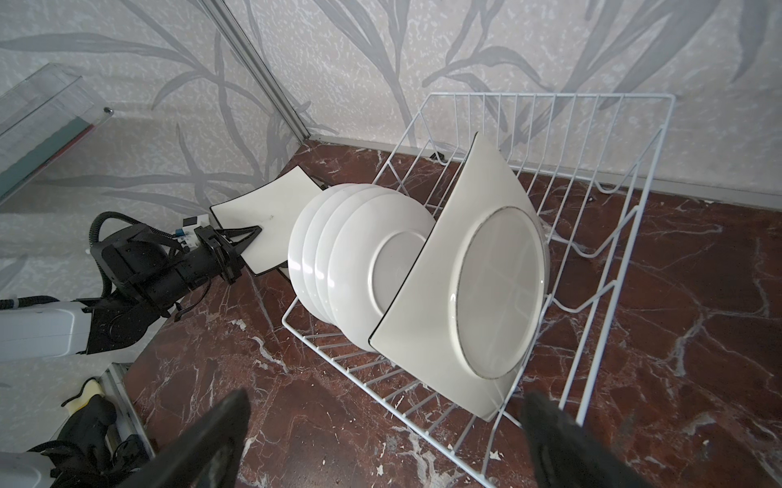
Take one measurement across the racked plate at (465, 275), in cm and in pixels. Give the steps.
Real size ≈ 20.8 cm
Edge pixels: (428, 386), (527, 195)
Apparent size = √((527 − 428)² + (386 − 195)²) = 215 px
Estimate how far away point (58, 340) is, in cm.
32.7
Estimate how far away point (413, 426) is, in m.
0.260
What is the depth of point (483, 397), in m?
0.272
